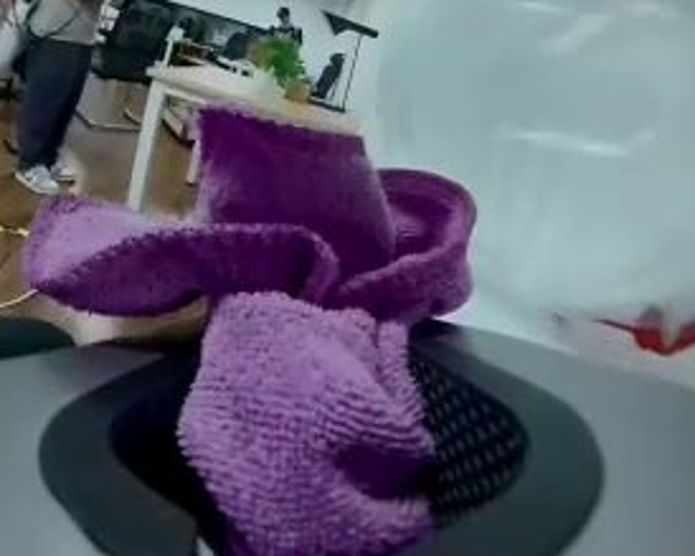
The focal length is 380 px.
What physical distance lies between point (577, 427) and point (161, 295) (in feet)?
0.275

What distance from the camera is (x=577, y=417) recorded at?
6.9 centimetres

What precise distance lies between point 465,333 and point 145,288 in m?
0.074

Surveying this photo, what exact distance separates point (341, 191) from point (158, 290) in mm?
46

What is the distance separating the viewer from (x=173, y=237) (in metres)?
0.076

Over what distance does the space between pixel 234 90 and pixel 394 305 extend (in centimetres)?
150.3

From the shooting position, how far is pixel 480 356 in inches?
3.46

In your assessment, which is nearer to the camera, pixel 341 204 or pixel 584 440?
pixel 584 440

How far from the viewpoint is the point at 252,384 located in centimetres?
7.4

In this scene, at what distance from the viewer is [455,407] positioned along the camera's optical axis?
0.085 meters

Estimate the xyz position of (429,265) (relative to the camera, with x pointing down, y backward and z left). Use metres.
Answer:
(-0.003, -0.093, -0.020)

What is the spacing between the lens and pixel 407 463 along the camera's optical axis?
0.269 feet

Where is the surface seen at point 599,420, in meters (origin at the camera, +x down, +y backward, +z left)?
(0.029, -0.067, -0.045)

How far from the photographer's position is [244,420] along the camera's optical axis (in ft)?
0.240

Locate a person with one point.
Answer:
(69, 11)

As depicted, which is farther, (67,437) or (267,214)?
(267,214)

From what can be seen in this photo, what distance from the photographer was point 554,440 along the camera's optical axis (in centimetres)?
6.5
